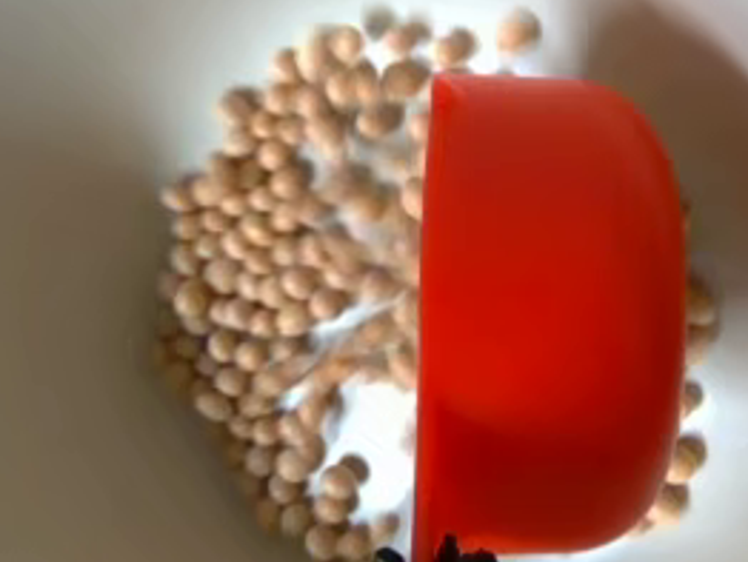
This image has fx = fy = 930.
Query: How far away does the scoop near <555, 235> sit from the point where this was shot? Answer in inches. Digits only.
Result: 3.8
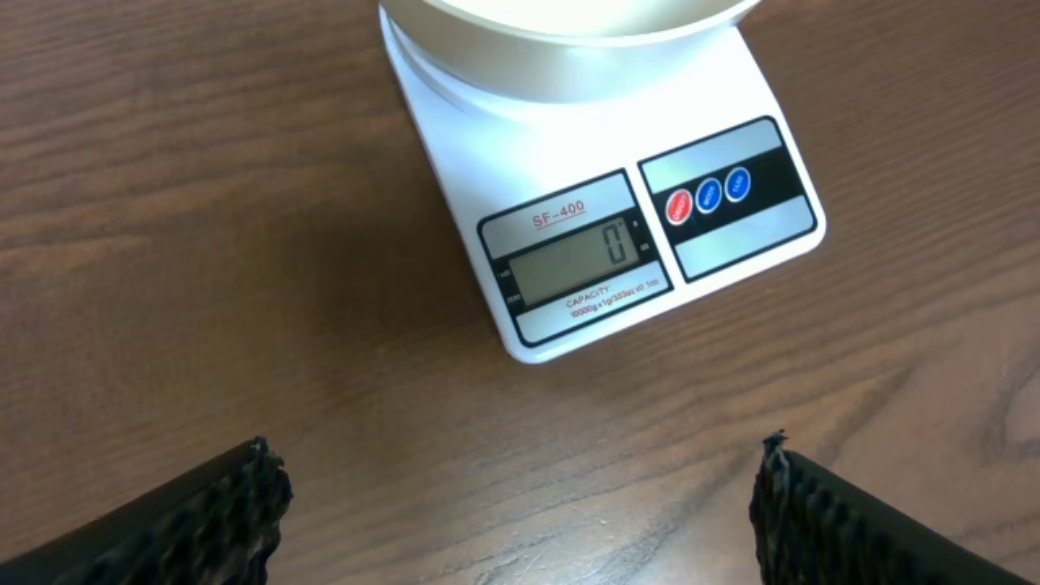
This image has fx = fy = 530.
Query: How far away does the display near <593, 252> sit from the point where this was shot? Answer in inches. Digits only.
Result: 8.5
